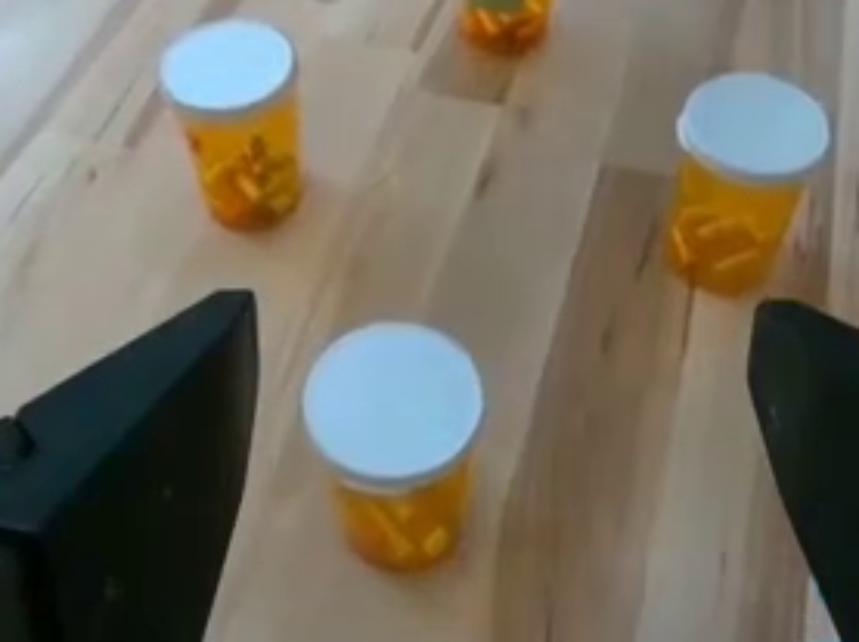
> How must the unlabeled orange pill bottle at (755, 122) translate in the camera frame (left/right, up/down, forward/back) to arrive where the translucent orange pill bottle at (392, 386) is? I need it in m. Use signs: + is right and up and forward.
[-0.111, -0.069, -0.061]
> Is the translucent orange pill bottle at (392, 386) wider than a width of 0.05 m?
No.
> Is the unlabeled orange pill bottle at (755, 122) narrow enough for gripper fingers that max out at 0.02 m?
No.
